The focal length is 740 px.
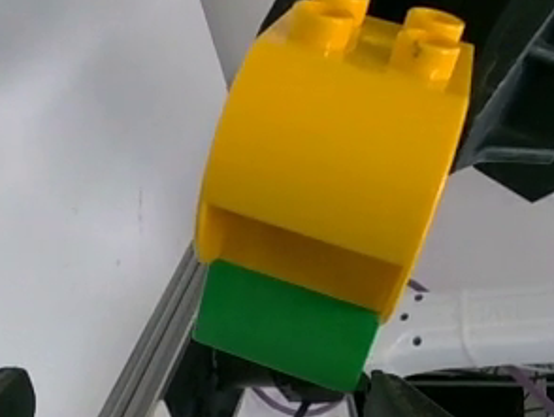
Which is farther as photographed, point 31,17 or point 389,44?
point 31,17

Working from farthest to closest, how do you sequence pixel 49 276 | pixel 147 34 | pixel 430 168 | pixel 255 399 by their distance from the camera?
pixel 255 399 → pixel 147 34 → pixel 49 276 → pixel 430 168

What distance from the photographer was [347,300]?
11.6cm

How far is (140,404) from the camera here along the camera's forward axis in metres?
0.526

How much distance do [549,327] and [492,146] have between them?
1.185 feet

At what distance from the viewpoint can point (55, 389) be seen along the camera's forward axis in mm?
438

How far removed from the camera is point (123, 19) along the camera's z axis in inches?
22.31

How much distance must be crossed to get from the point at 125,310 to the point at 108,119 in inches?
5.37

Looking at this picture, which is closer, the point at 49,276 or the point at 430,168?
the point at 430,168

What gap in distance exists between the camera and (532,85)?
0.626ft

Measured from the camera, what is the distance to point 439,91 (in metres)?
0.110

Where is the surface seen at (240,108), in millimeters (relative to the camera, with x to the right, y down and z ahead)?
(-5, -13, 104)

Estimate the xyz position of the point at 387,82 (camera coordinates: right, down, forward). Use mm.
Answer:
(15, -17, 109)

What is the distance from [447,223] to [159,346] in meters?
0.423

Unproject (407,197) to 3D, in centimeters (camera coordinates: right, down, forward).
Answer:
(1.7, -0.1, 10.1)

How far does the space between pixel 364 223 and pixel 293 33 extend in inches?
1.20

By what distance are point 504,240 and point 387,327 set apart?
354mm

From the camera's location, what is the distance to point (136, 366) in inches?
21.03

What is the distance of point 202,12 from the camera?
0.714 metres

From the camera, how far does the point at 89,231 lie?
0.494 meters

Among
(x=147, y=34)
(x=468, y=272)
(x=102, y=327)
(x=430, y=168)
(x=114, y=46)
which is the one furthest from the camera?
(x=468, y=272)

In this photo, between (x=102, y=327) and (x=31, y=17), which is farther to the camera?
(x=102, y=327)
